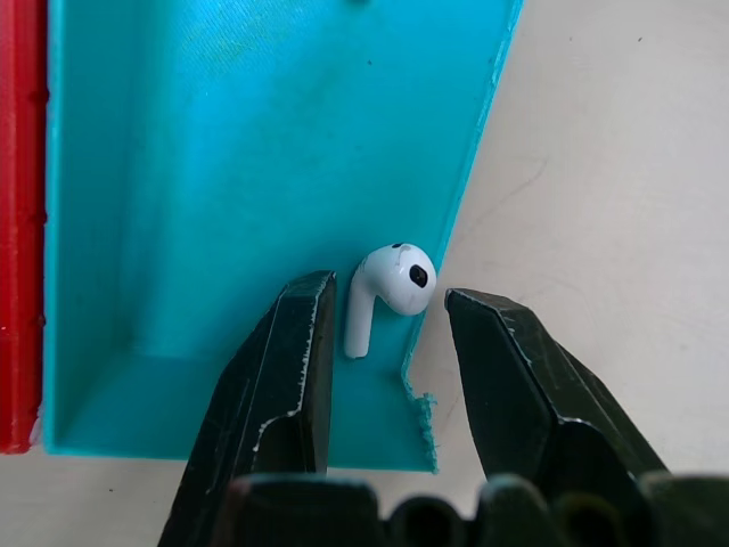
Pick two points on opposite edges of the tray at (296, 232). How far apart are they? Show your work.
Actual span: about 7.7 cm
Edges: (45, 229), (450, 235)
Span in pixels = sqrt((450 - 45)^2 + (235 - 229)^2) = 405 px
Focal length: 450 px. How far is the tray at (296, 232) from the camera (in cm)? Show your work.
Depth = focal length * actual span / span in pixels = 450 * 7.7 / 405 = 8.6 cm
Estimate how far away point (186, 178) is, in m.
0.090
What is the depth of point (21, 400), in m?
0.074
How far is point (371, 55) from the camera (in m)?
0.091
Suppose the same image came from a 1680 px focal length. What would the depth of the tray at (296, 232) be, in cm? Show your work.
Depth = focal length * actual span / span in pixels = 1680 * 7.7 / 405 = 31.9 cm
